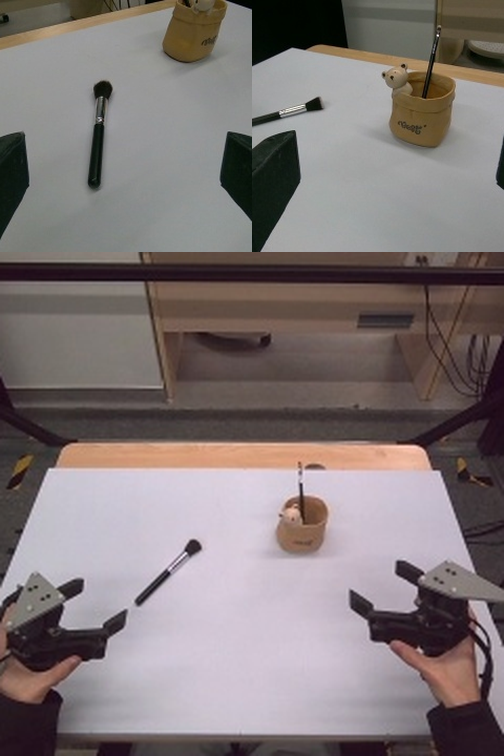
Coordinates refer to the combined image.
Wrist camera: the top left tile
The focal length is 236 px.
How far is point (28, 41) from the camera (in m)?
0.46
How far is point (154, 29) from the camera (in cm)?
46.0
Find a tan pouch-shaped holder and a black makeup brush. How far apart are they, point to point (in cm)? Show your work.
Tan pouch-shaped holder: pixel (195, 28), depth: about 33.4 cm
Black makeup brush: pixel (98, 135), depth: about 24.3 cm
Offset across the image: about 20.3 cm
Depth offset = 33.4 - 24.3 = 9.1 cm
Straight-line distance = sqrt(offset across the image^2 + depth offset^2) = sqrt(20.3^2 + 9.1^2) = 22.2 cm
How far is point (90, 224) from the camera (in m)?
0.19
